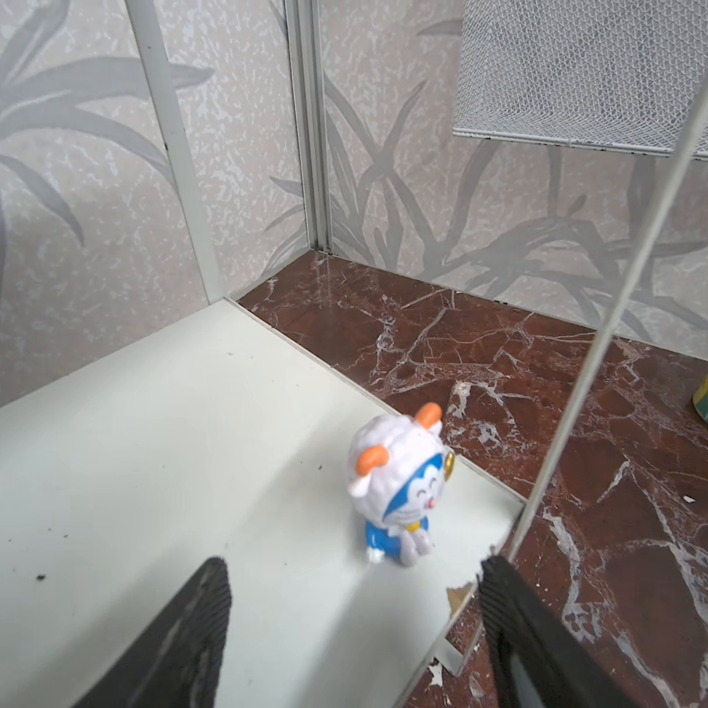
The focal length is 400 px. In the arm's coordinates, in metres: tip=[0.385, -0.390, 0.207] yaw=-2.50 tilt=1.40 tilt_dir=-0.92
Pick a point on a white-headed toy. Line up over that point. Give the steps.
White-headed toy: pixel (399, 463)
Spot straight below the gripper: (357, 638)
Gap right in the image ≈ 0.013 m
Gap up in the image ≈ 0.023 m
Image right, in the arm's axes = (cos(yaw), sin(yaw)) = (cos(-2.50), sin(-2.50)) = (-0.801, -0.598)
Image up, in the arm's axes = (-sin(yaw), cos(yaw)) = (0.598, -0.801)
Move = gap right × image right + gap up × image up = 0.013 × (-0.801, -0.598) + 0.023 × (0.598, -0.801) = (0.003, -0.026) m
Goal = tip + move = (0.385, -0.390) + (0.003, -0.026) = (0.388, -0.416) m
Length of the move = √(0.003² + (-0.026)²) = 0.026 m
Lined up before the move (within 0.02 m)? 0.026 ≥ 0.02, so no
